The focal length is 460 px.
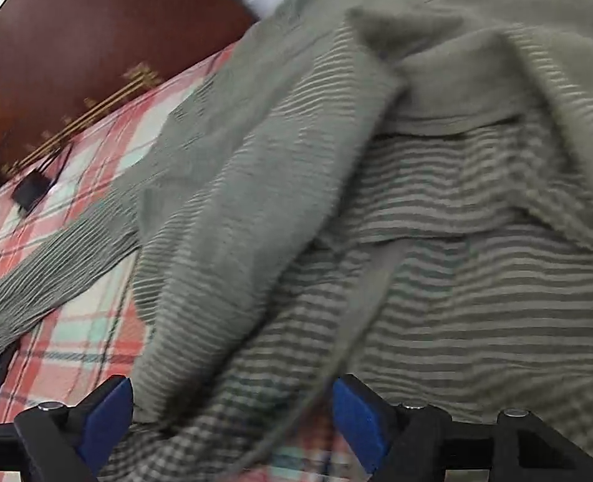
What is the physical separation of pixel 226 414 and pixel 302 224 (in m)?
0.099

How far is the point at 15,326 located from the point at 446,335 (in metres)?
0.441

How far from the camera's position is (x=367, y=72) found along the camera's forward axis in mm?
220

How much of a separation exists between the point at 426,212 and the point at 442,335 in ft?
0.193

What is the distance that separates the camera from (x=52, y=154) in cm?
74.4

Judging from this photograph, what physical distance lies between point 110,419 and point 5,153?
2.982 ft

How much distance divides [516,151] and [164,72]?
0.513 m

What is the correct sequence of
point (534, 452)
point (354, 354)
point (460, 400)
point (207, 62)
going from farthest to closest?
point (207, 62) → point (354, 354) → point (460, 400) → point (534, 452)

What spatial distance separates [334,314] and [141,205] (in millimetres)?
205

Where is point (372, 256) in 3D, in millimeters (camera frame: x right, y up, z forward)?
(38, -7, 228)

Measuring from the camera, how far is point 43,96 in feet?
2.129

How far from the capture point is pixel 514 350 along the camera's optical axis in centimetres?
16.2

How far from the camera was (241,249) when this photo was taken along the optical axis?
232mm

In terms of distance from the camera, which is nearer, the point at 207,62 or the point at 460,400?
the point at 460,400

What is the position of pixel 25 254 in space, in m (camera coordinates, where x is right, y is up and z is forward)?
(-0.370, -0.014, 0.565)

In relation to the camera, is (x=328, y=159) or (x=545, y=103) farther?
(x=328, y=159)

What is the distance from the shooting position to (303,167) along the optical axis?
228 millimetres

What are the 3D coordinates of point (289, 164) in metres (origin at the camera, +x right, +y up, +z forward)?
(-0.003, 0.038, 0.231)

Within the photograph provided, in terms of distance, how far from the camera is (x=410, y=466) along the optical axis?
6.9 cm

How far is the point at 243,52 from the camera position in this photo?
42.9 centimetres

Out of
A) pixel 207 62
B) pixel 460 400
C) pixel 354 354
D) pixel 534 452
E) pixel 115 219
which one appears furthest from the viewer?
pixel 207 62

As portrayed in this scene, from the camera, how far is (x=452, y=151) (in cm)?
21.8

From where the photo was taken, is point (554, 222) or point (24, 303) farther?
point (24, 303)
